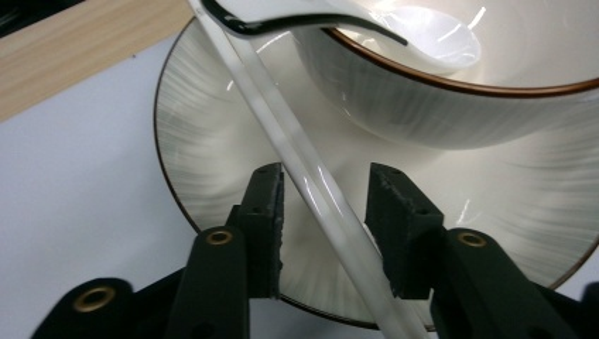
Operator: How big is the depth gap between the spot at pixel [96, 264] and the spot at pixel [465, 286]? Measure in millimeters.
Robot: ~74 millimetres
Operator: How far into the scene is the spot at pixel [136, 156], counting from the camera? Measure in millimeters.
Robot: ~152 millimetres
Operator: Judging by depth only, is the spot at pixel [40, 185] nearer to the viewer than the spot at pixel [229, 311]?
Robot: Nope
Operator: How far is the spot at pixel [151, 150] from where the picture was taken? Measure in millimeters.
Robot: ~153 millimetres
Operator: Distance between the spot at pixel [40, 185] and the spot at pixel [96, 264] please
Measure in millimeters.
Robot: ~53 millimetres
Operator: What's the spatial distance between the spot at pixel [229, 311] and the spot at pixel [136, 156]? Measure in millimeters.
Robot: ~128 millimetres
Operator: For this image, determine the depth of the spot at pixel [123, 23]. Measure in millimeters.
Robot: ~188 millimetres
